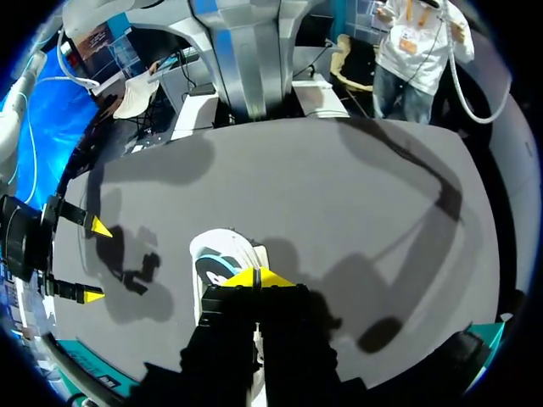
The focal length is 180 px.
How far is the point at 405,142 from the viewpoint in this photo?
0.34 meters

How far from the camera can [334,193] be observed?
0.30 meters

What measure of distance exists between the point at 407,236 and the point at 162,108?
2468mm

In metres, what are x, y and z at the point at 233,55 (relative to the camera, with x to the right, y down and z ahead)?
(-0.103, -0.479, 0.431)

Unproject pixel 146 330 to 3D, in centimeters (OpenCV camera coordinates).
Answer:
(-22.9, 24.4, 22.0)

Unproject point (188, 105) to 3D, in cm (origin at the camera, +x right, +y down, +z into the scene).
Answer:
(-42.4, -53.8, 82.2)

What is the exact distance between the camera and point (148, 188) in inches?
13.66

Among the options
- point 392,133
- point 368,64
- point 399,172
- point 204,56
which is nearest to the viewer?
point 399,172

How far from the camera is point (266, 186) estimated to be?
0.32 m

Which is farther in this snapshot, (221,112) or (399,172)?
(221,112)

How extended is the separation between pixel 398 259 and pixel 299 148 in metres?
0.28

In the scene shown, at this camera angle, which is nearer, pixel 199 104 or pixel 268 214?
pixel 268 214

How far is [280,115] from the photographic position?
0.75 m

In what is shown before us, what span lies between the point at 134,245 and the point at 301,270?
13.00 inches

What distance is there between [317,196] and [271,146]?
140 millimetres

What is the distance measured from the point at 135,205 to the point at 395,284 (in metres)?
0.55

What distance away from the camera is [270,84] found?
575 millimetres

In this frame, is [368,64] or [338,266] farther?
[368,64]

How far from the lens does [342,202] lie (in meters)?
0.29

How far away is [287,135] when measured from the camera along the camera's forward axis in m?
0.36

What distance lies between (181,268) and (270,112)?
2.195 feet

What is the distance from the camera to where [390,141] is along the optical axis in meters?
0.34

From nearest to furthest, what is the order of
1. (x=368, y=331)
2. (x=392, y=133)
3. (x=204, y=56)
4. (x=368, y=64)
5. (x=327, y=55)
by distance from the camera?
(x=368, y=331), (x=392, y=133), (x=204, y=56), (x=327, y=55), (x=368, y=64)
